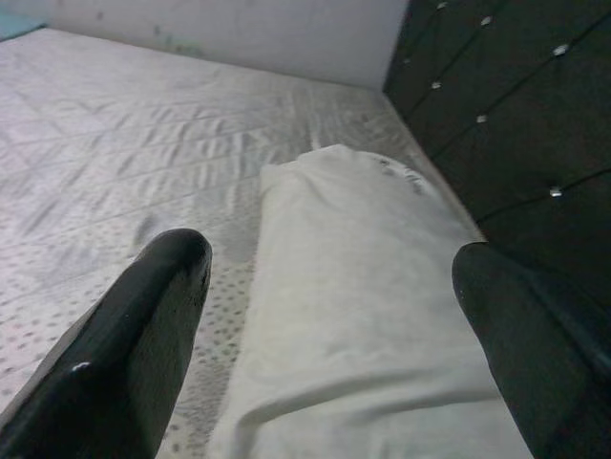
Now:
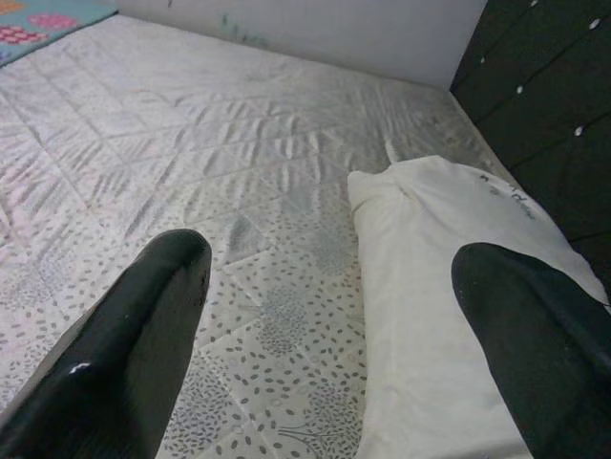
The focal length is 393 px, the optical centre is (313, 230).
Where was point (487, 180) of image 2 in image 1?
[387, 164]
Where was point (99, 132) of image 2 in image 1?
[8, 139]
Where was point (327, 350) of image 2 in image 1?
[222, 331]
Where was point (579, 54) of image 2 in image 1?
[477, 49]
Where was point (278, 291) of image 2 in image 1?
hidden
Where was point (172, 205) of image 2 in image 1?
[78, 205]
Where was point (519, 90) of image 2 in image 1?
[435, 86]
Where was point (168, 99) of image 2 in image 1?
[89, 107]
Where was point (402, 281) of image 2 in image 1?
[279, 255]
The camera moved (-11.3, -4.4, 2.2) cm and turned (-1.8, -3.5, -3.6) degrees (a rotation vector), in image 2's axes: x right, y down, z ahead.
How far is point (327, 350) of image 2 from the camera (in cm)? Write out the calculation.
Same point in image 1: (222, 331)
Lens distortion: small
Corrected for the turn = (222, 331) rotated by (1.8, 3.5, 3.6) degrees = (242, 312)
Parallax in x = 242 - 327 = -85 px
Pixels from centre = 242 - 313 = -71 px
Depth = (focal length * move right - pixels from centre * move ahead) / parallax = (393 * (-11.3) - (-71) * 2.2) / (-85) = (-4440.9 - (-156.2)) / (-85) = -4284.7 / (-85) = 50.4 cm
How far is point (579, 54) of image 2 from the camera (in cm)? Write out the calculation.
Same point in image 1: (477, 49)
Lens distortion: small
Corrected for the turn = (477, 49) rotated by (1.8, 3.5, 3.6) degrees = (521, 40)
Parallax in x = 521 - 579 = -58 px
Pixels from centre = 521 - 313 = 208 px
Depth = (focal length * move right - pixels from centre * move ahead) / parallax = (393 * (-11.3) - 208 * 2.2) / (-58) = (-4440.9 - 457.6) / (-58) = -4898.5 / (-58) = 84.5 cm
